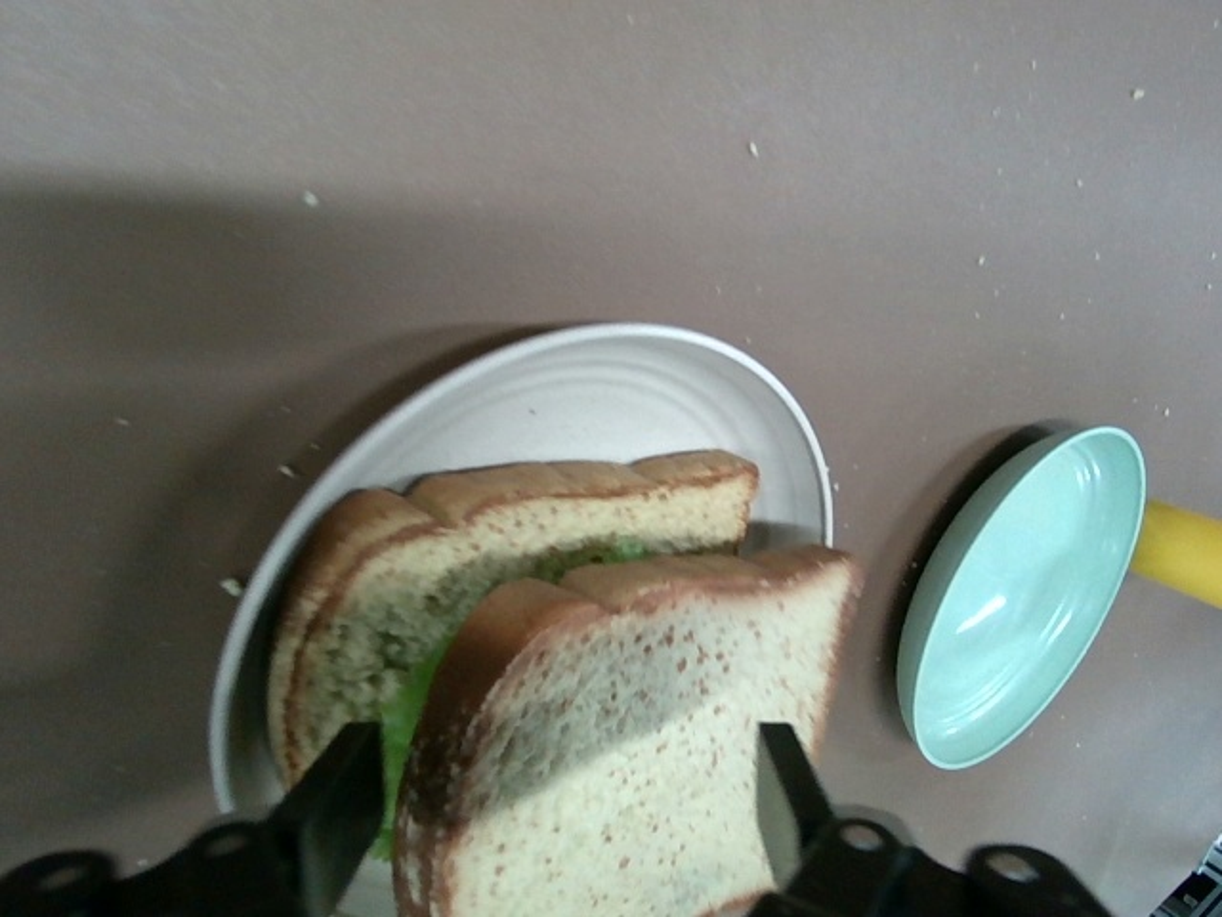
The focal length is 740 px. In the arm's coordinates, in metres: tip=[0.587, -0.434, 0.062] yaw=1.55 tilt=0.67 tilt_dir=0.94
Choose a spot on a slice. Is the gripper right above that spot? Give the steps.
Slice: pixel (579, 782)
Going straight down, the gripper lands at: (555, 727)
Gap right in the image ~ 0.004 m
Gap up in the image ~ -0.019 m
Image right, in the arm's axes = (cos(yaw), sin(yaw)) = (cos(1.55), sin(1.55)) = (0.021, 1.000)
Image up, in the arm's axes = (-sin(yaw), cos(yaw)) = (-1.000, 0.021)
Move = gap right * image right + gap up * image up = 0.004 * (0.021, 1.000) + (-0.019) * (-1.000, 0.021) = (0.019, 0.004) m
New position = tip + move = (0.587, -0.434) + (0.019, 0.004) = (0.606, -0.430) m
Distance to move = sqrt(0.019**2 + 0.004**2) = 0.019 m
Lined up (within 0.02 m)? 0.019 < 0.02, so yes
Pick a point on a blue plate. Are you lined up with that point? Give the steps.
Blue plate: pixel (1024, 574)
Going straight down, the gripper lands at: (555, 727)
Gap right in the image ~ 0.327 m
Gap up in the image ~ -0.115 m (as if seen from straight overhead; perspective puts the point's pixel above the landing spot)
Image right, in the arm's axes = (cos(yaw), sin(yaw)) = (cos(1.55), sin(1.55)) = (0.021, 1.000)
Image up, in the arm's axes = (-sin(yaw), cos(yaw)) = (-1.000, 0.021)
Move = gap right * image right + gap up * image up = 0.327 * (0.021, 1.000) + (-0.115) * (-1.000, 0.021) = (0.122, 0.325) m
New position = tip + move = (0.587, -0.434) + (0.122, 0.325) = (0.709, -0.109) m
Distance to move = sqrt(0.122**2 + 0.325**2) = 0.347 m
Lined up (within 0.02 m)? 0.347 >= 0.02, so no
